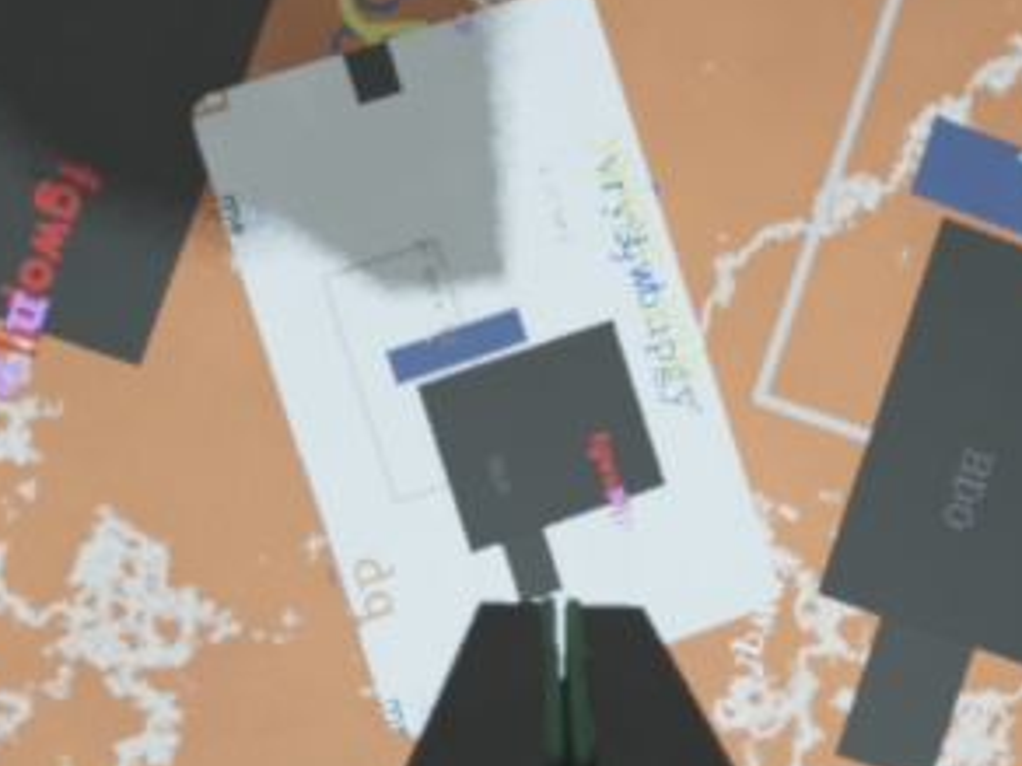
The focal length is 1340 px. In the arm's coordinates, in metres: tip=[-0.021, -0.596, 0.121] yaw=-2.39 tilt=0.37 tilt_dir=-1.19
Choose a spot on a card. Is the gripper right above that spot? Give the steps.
Card: pixel (484, 337)
Where the gripper would land: (489, 527)
Gap right in the image: about -0.002 m
Gap up in the image: about 0.025 m
Image right, in the arm's axes = (cos(yaw), sin(yaw)) = (cos(-2.39), sin(-2.39)) = (-0.731, -0.683)
Image up, in the arm's axes = (-sin(yaw), cos(yaw)) = (0.683, -0.731)
Move = gap right * image right + gap up * image up = -0.002 * (-0.731, -0.683) + 0.025 * (0.683, -0.731) = (0.019, -0.017) m
Goal = tip + move = (-0.021, -0.596) + (0.019, -0.017) = (-0.002, -0.613) m
Length of the move = sqrt(0.019^2 + (-0.017)^2) = 0.025 m
Lined up (within 0.02 m)? 0.025 >= 0.02, so no
